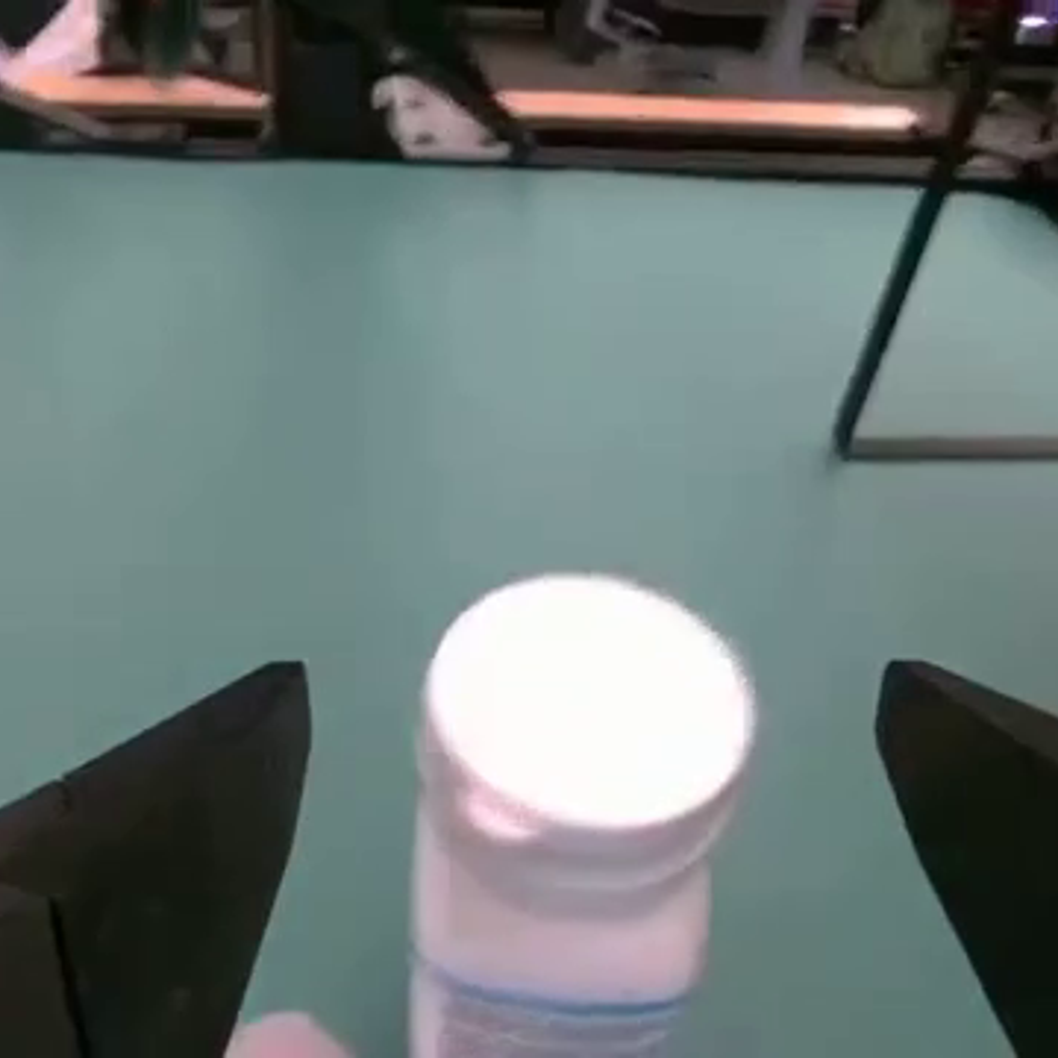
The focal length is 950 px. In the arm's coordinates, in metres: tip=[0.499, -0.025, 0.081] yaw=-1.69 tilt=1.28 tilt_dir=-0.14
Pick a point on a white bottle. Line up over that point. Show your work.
White bottle: pixel (574, 794)
Going straight down, the gripper lands at: (590, 702)
Offset right in the picture ≈ -0.003 m
Offset up in the picture ≈ -0.010 m
Picture right, in the arm's axes = (cos(yaw), sin(yaw)) = (cos(-1.69), sin(-1.69)) = (-0.119, -0.993)
Picture up, in the arm's axes = (-sin(yaw), cos(yaw)) = (0.993, -0.119)
Move = offset right × picture right + offset up × picture up = -0.003 × (-0.119, -0.993) + (-0.010) × (0.993, -0.119) = (-0.010, 0.004) m
Goal = tip + move = (0.499, -0.025) + (-0.010, 0.004) = (0.489, -0.021) m
Length of the move = √((-0.010)² + 0.004²) = 0.011 m
Already lined up (within 0.02 m)? 0.011 < 0.02, so yes
